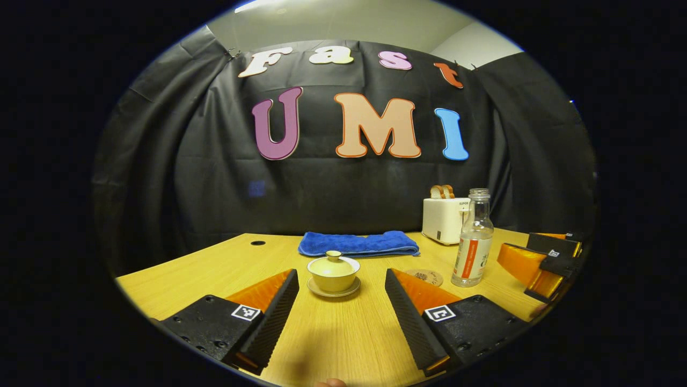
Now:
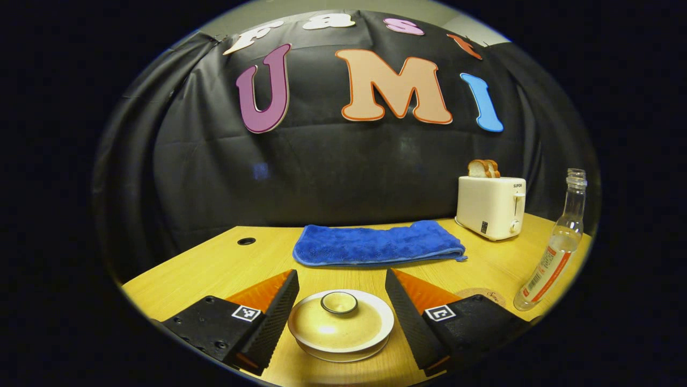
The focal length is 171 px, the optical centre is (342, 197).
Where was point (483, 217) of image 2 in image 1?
[438, 228]
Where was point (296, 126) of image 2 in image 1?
[301, 157]
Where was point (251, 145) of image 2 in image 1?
[263, 168]
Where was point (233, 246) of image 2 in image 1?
[247, 246]
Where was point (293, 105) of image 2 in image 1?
[301, 141]
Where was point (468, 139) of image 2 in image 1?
[434, 168]
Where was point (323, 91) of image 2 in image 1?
[323, 129]
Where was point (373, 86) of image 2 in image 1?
[360, 128]
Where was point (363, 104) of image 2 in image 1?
[351, 144]
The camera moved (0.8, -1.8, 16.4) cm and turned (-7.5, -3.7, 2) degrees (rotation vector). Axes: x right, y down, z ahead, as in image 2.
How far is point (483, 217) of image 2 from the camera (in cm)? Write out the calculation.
Same point in image 1: (438, 228)
Lens distortion: too large to triangulate
Depth ≈ 30.3 cm
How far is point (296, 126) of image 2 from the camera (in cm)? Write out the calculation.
Same point in image 1: (301, 157)
Lens distortion: too large to triangulate
Depth ≈ 43.0 cm
